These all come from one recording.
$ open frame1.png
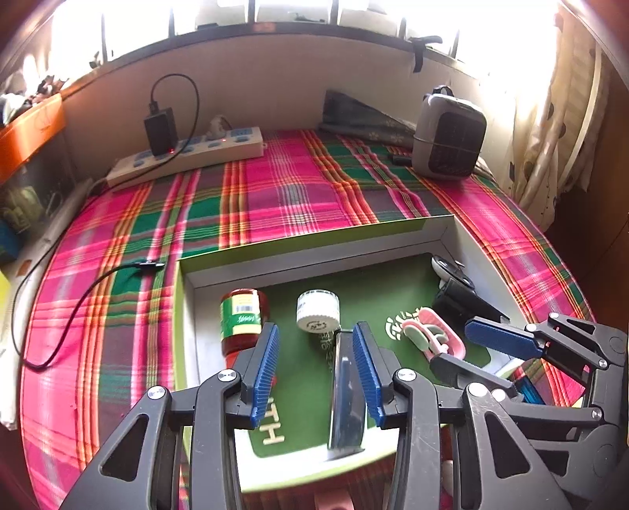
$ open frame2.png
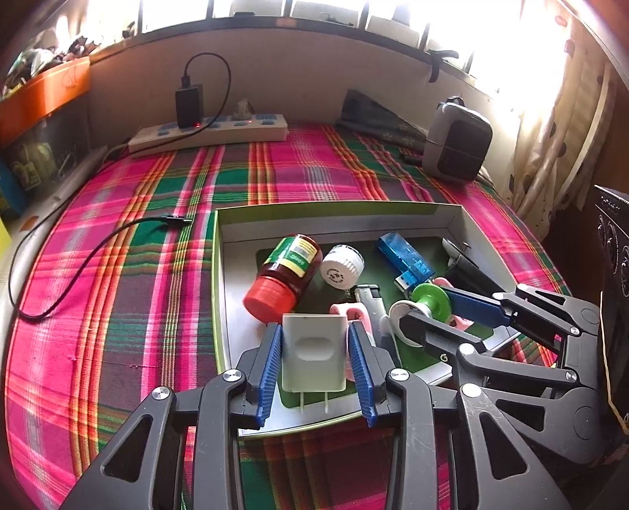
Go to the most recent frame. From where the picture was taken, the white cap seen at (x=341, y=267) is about 16 cm away.
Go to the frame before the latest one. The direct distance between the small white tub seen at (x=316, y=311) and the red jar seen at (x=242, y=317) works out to 4 cm.
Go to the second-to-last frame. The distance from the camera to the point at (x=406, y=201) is 27 cm.
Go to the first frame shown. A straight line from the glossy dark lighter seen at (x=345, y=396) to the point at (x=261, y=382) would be 7 cm long.
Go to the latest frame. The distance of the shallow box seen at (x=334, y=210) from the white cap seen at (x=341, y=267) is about 6 cm.
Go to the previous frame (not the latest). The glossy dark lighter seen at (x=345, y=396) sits 12 cm from the camera.
